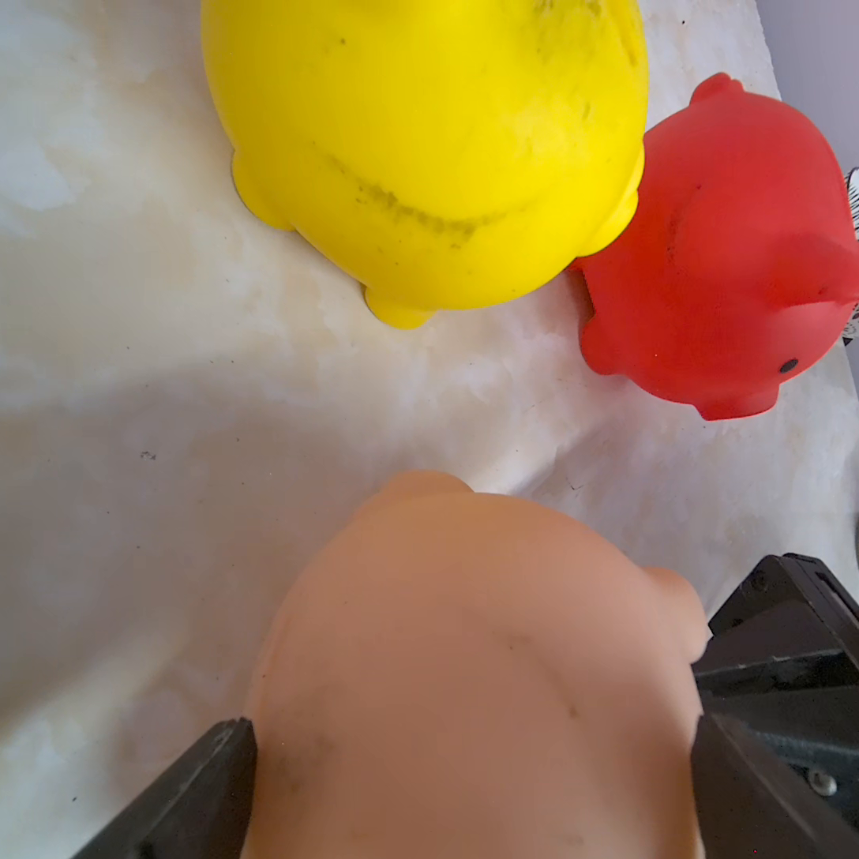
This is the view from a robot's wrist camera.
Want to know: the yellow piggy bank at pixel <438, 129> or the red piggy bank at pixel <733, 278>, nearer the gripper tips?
The closer one is the yellow piggy bank.
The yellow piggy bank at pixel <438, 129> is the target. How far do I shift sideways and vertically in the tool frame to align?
Move 0.6 cm to the left and 9.5 cm up.
